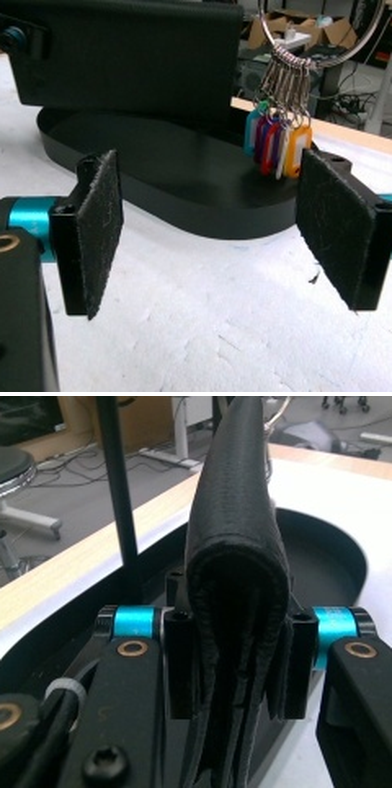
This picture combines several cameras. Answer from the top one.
The depth of the key tags at pixel column 277, row 142 is 285 mm.
As the crow flies, the surface at column 74, row 306 to the key tags at pixel column 277, row 142 is 235 mm.
The z-distance from the camera to the surface at column 74, row 306 is 80 mm.
The camera sees the surface at column 360, row 61 at a depth of 2455 mm.
